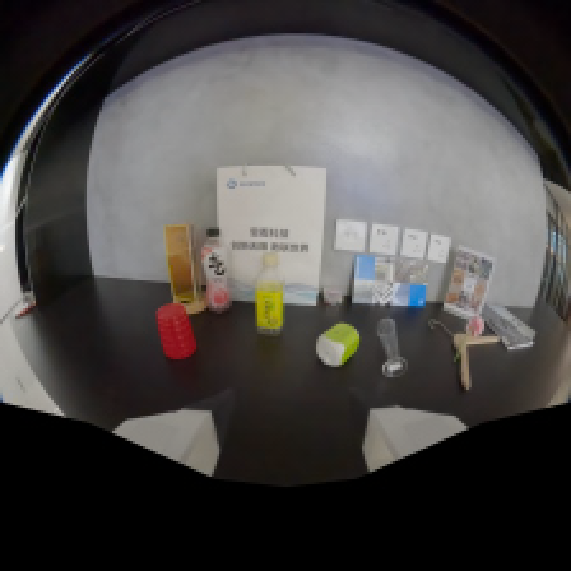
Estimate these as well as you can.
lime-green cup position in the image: (x=337, y=342)
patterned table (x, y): no patterned table visible
